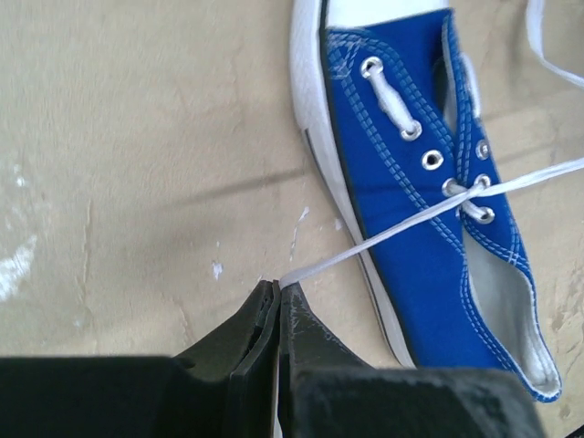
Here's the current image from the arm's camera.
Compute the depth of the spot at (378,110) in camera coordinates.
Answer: Approx. 18.3 cm.
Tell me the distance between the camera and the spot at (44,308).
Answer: Approx. 16.9 cm.
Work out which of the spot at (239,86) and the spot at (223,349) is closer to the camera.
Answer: The spot at (223,349).
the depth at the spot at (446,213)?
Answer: Approx. 19.7 cm.
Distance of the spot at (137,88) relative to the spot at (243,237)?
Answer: Approx. 8.4 cm.
